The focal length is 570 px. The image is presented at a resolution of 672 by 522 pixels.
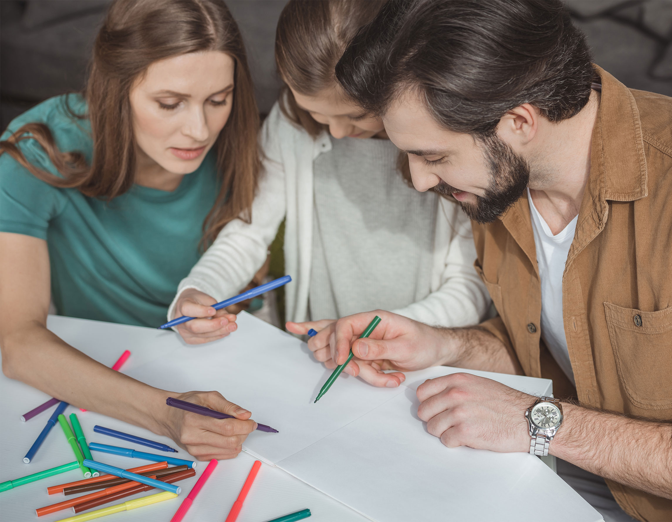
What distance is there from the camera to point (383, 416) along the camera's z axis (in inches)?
37.8

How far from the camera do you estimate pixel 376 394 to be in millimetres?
1020

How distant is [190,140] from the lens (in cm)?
143

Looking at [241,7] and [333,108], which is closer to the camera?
[333,108]

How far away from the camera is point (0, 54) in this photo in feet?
8.80

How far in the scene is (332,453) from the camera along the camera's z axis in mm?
873

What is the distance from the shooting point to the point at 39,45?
2.65 m

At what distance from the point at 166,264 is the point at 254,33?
1.28 metres

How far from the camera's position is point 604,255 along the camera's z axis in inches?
40.3

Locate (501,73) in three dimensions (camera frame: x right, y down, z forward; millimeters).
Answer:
(263, -297, 901)

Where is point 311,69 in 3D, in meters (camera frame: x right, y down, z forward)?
(-0.05, -0.42, 1.26)

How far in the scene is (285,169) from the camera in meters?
1.67

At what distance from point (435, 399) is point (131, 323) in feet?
3.82

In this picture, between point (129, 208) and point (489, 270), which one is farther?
point (129, 208)

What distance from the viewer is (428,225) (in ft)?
5.31

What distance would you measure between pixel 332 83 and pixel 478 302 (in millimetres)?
691

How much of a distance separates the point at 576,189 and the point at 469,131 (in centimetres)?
28

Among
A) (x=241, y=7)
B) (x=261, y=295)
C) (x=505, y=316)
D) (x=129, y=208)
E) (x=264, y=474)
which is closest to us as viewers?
(x=264, y=474)

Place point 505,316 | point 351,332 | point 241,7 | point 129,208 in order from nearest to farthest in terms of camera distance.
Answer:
point 351,332 → point 505,316 → point 129,208 → point 241,7

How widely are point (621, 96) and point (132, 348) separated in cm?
106

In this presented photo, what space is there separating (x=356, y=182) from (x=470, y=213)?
561 mm

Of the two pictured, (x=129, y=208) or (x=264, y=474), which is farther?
(x=129, y=208)

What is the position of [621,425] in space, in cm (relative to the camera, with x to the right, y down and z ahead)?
(46, 27, 92)
